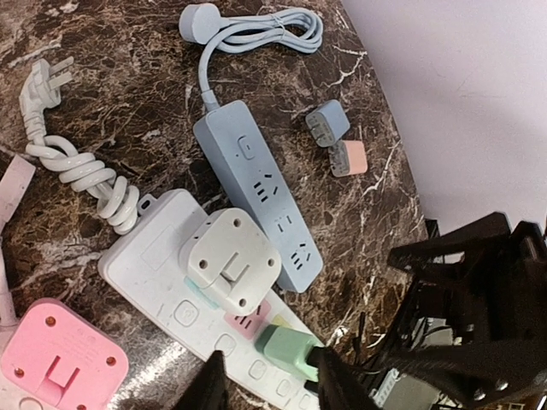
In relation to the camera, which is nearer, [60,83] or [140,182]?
[60,83]

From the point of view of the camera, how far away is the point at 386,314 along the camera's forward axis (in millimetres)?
418

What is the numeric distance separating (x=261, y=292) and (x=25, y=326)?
150mm

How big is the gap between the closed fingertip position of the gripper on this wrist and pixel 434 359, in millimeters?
77

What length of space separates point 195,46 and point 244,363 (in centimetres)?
27.1

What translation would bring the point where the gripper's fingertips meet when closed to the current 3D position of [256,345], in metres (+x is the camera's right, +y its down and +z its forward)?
(-0.010, 0.055, 0.119)

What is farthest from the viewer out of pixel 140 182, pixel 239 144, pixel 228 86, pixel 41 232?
pixel 228 86

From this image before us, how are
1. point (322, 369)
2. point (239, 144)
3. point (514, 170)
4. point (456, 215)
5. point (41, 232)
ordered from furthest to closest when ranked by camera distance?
point (456, 215) → point (514, 170) → point (239, 144) → point (41, 232) → point (322, 369)

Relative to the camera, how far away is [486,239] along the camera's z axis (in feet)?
0.44

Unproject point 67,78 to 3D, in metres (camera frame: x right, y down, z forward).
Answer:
(-0.119, -0.077, 0.137)

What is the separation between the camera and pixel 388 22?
454 mm

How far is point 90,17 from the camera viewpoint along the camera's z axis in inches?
6.61

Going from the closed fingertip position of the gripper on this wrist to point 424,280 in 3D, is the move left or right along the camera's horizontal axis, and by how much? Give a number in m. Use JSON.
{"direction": "right", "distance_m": 0.101}

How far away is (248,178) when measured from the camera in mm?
225

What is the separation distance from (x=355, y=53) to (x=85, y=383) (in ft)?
1.73

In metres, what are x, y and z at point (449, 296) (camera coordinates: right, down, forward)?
(0.320, 0.158, 0.425)

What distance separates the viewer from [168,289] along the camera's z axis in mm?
172

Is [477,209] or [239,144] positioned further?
[477,209]

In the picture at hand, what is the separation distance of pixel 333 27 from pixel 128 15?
32.4 centimetres

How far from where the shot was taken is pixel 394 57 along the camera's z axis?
1.598 ft

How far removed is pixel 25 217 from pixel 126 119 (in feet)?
0.33

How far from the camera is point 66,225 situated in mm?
159

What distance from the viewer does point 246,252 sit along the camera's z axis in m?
0.19

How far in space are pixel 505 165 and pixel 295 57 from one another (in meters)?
0.48

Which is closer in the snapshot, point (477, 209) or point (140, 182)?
point (140, 182)

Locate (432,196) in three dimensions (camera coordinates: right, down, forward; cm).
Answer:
(37.8, -2.3, 59.6)

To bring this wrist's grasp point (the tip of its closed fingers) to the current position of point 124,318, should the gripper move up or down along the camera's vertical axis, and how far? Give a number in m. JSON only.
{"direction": "down", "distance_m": 0.024}
